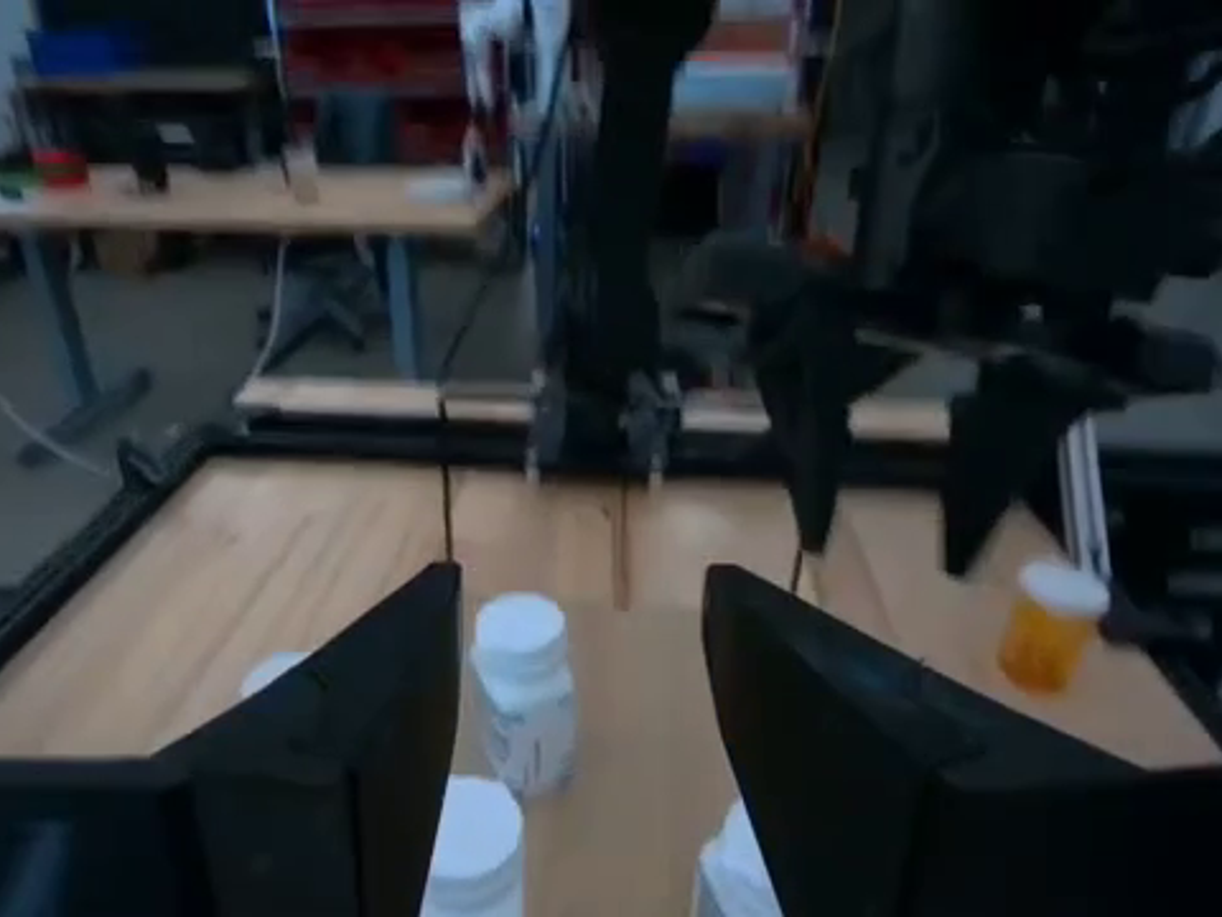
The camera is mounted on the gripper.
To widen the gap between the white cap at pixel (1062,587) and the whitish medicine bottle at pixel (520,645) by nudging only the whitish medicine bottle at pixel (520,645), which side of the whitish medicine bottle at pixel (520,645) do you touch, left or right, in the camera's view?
right
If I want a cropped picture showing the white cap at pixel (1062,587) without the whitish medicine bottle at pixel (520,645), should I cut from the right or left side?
left
